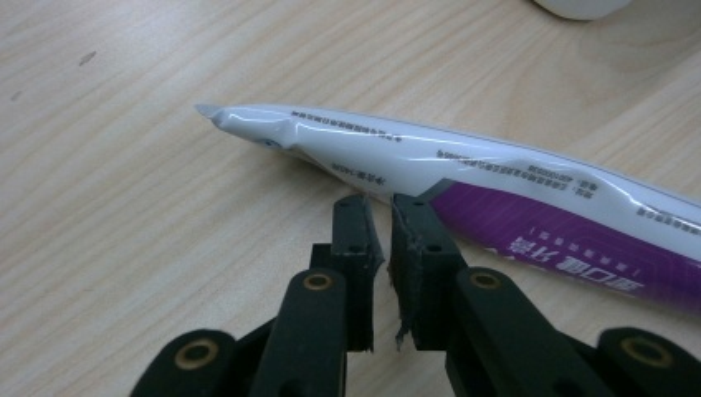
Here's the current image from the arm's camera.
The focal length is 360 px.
Prompt: Is the camera closer to the spot at (x=293, y=308) than to the tube @ (x=496, y=174)? Format: JSON
Response: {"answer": true}

Prompt: From where this photo was taken, how far away is the spot at (x=172, y=326) in centimeters? Format: JSON
Response: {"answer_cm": 12.3}

Prompt: Between the spot at (x=404, y=138) and the spot at (x=167, y=224), which is nearer the lens? Format: JSON
Response: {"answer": "spot at (x=404, y=138)"}

Prompt: What's the z-distance of the spot at (x=643, y=88) from the camera in centimeters? Format: JSON
Response: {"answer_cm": 14.4}

Prompt: If you stretched a string from the spot at (x=293, y=308) straight to the tube @ (x=496, y=174), how long would it be in centimeters? Format: JSON
Response: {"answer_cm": 7.0}

Prompt: If I'm looking through this camera, how far away is the spot at (x=478, y=121) in centimeters? Format: JSON
Response: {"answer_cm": 14.3}

Prompt: Camera distance of the spot at (x=640, y=47) in centimeters? Format: JSON
Response: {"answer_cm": 15.0}

Prompt: Distance of the spot at (x=172, y=326) relative to the spot at (x=167, y=224) in centimeters? Format: JSON
Response: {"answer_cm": 3.7}

